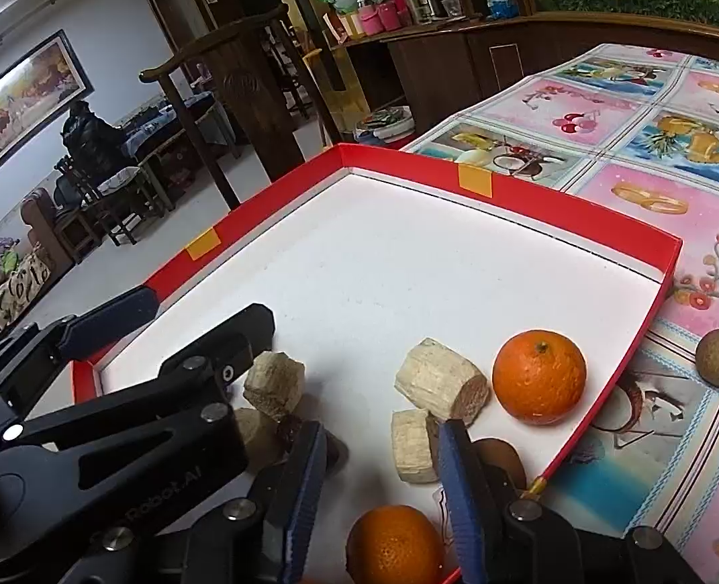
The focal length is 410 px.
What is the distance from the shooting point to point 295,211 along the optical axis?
1.024 ft

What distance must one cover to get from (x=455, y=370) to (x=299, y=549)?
84 millimetres

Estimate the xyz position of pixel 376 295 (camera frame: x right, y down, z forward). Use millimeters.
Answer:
(9, 2, 212)

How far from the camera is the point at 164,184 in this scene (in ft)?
11.021

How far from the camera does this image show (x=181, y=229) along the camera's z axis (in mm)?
2759

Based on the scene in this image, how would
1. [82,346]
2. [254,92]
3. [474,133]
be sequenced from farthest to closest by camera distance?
[254,92] > [474,133] > [82,346]

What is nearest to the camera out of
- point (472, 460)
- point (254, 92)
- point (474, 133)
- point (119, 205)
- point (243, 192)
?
point (472, 460)

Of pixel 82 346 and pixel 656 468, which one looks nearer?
pixel 656 468

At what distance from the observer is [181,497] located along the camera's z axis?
3.26 inches

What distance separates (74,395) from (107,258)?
353.1cm

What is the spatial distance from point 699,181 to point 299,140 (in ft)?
9.722

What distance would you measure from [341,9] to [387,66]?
0.441m

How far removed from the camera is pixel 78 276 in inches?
122.86

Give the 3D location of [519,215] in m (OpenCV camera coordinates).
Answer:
(0.088, -0.044, 0.215)

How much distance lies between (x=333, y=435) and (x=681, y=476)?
0.135m

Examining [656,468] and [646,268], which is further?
[646,268]

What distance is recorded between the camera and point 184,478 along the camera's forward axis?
3.28 inches

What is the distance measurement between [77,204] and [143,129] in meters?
0.991

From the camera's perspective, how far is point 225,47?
963 millimetres

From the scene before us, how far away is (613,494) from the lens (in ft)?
0.352

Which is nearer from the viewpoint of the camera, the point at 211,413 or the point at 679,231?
the point at 211,413

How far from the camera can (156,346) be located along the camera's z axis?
24.8 cm

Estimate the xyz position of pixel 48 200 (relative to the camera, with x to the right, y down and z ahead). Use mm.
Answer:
(-3267, -1044, 3377)
